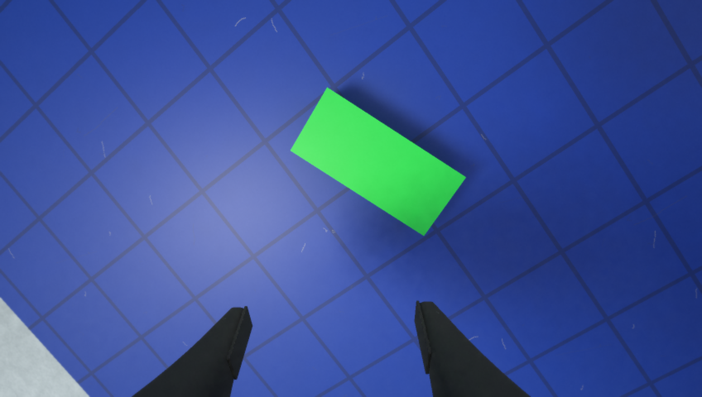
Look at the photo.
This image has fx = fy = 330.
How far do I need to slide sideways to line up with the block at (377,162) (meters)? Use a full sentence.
For the fingers to line up with the block at (377,162), the hand should shift 0.022 meters to the right.
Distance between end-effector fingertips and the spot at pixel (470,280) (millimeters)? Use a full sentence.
The distance separating the spot at pixel (470,280) from the fingertips is 114 millimeters.
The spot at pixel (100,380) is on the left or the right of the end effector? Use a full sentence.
Aligning the TCP with the spot at pixel (100,380) requires a shift to the left.
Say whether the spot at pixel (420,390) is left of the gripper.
no
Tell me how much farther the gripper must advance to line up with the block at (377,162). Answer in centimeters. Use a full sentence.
Along where the gripper points, the separation between its tips and the block at (377,162) is 7.2 centimeters.
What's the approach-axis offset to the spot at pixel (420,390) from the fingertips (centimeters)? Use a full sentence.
For the fingertips to be even with the spot at pixel (420,390), the arm must advance 3.7 centimeters.
